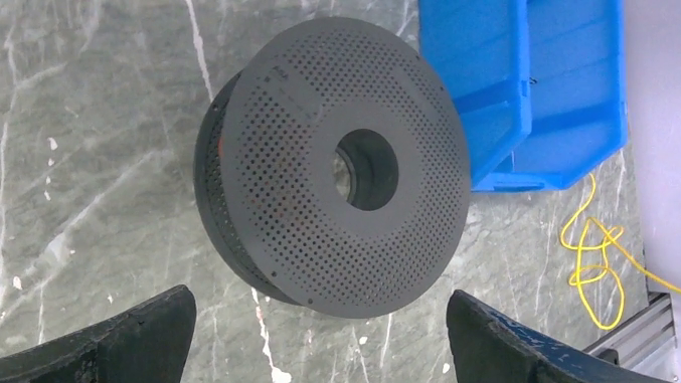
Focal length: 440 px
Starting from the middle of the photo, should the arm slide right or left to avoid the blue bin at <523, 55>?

Left.

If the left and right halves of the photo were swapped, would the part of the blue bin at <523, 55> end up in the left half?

Yes.

